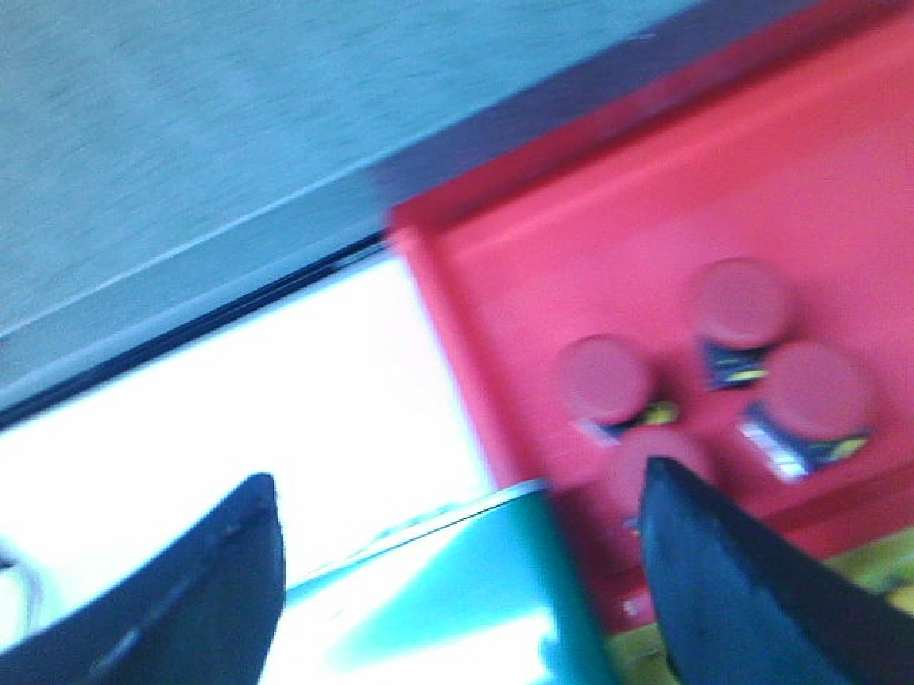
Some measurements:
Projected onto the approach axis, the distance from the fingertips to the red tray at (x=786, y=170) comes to 11 in.
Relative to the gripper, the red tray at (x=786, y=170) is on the right.
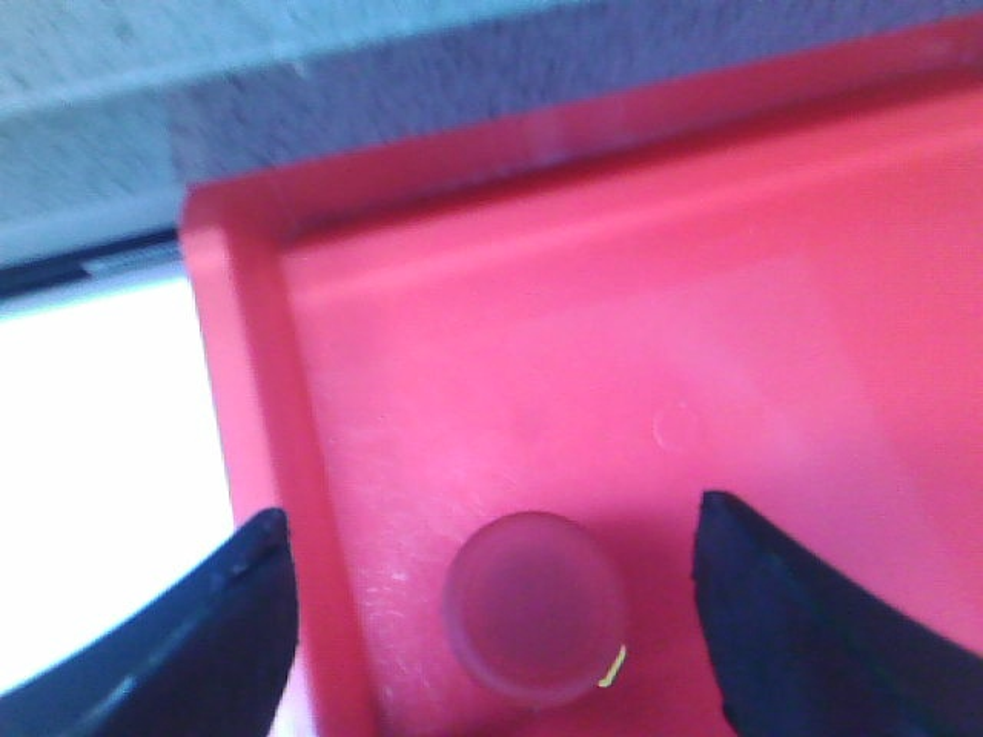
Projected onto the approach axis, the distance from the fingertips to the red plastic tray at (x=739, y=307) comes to 6 in.
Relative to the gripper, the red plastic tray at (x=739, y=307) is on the right.
